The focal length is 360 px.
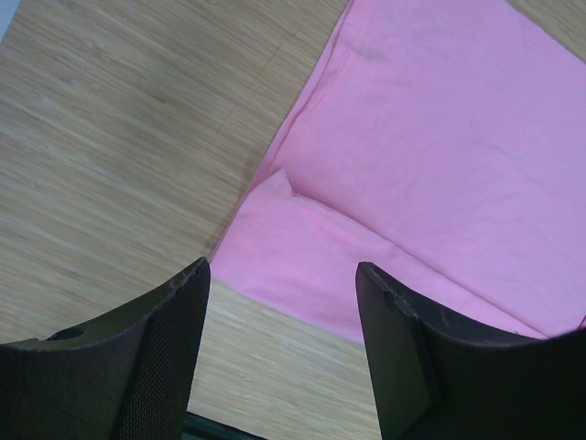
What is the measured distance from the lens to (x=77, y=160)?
287 millimetres

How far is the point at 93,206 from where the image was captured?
0.29 m

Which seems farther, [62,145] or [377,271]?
[62,145]

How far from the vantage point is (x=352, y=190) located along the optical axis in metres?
0.33

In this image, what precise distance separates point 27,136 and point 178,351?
0.27 meters

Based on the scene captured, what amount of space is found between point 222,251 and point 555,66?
0.37m

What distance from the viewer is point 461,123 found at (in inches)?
13.54

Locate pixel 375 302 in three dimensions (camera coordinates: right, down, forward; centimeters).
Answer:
(2.6, 2.6, 11.6)

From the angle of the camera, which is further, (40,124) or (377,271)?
(40,124)

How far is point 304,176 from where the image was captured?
0.32 meters

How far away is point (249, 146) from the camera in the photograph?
311 millimetres

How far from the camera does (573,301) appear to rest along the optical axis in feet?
1.31

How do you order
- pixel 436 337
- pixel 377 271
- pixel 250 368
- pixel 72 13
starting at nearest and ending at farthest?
pixel 436 337 < pixel 377 271 < pixel 72 13 < pixel 250 368

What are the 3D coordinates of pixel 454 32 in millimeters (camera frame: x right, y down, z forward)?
(149, -175, 330)

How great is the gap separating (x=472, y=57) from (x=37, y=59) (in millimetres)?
373

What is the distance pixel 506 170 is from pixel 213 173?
0.29m

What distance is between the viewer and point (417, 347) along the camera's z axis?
8.1 centimetres

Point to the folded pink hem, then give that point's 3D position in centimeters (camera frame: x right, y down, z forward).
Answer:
[439, 137], at (14.0, -8.0, 34.2)
